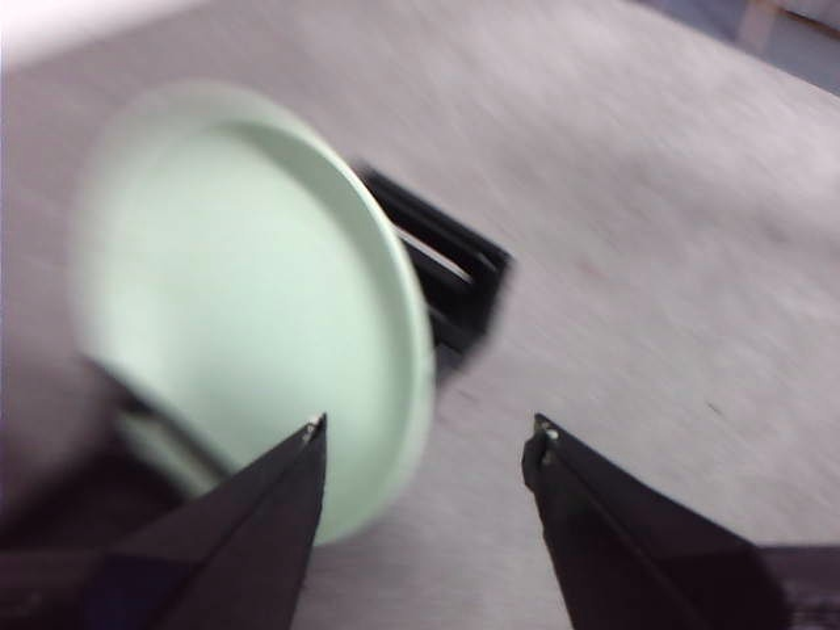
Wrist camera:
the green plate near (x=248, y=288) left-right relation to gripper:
left
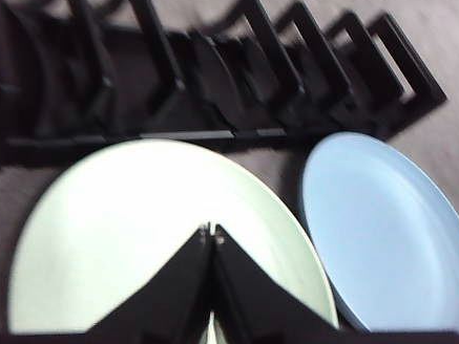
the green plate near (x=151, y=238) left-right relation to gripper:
left
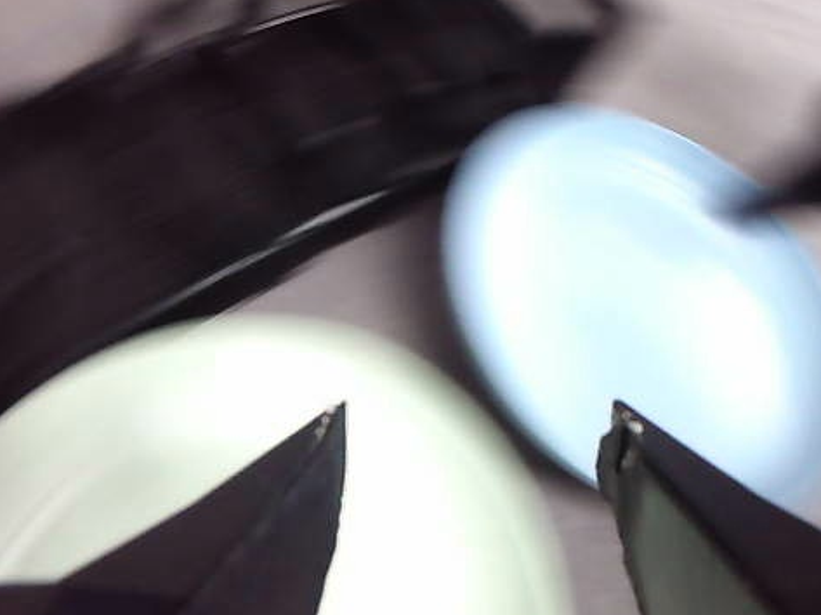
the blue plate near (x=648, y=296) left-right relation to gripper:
right
